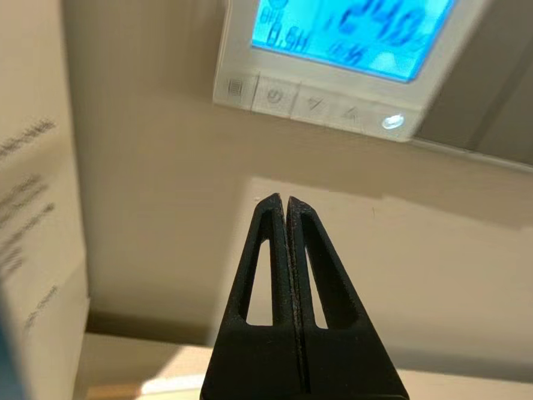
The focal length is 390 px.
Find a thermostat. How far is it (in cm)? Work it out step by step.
Pixel: (336, 63)
Opposite edges: (216, 70), (448, 70)
Apparent span = 448 - 216 = 232 px
Physical span: about 8.9 cm
Distance from the camera = focal length * physical span / apparent span = 390 * 8.9 / 232 = 15.0 cm
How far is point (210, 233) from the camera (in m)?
0.23
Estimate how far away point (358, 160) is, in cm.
19.8
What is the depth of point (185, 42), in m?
0.16
